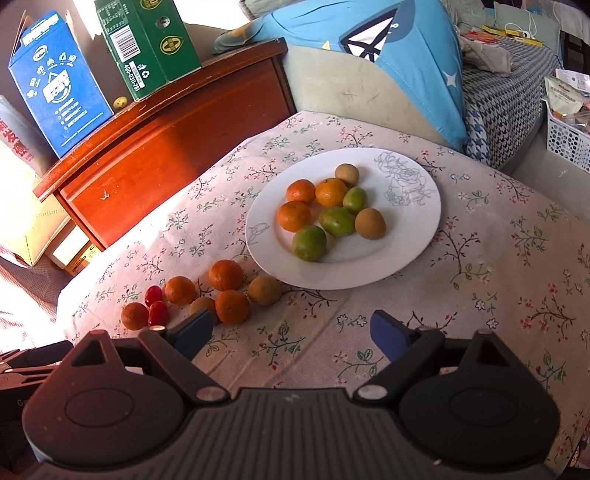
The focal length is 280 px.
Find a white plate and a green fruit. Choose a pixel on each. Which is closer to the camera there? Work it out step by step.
White plate: at (400, 189), depth ≈ 27.0 cm
Green fruit: at (310, 242), depth ≈ 23.3 cm
Depths: 23.3 < 27.0
Closer: green fruit
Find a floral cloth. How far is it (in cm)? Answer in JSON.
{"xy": [505, 264], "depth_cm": 18.4}
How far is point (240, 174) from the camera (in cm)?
40.4
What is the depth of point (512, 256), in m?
0.185
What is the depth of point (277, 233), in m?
0.284
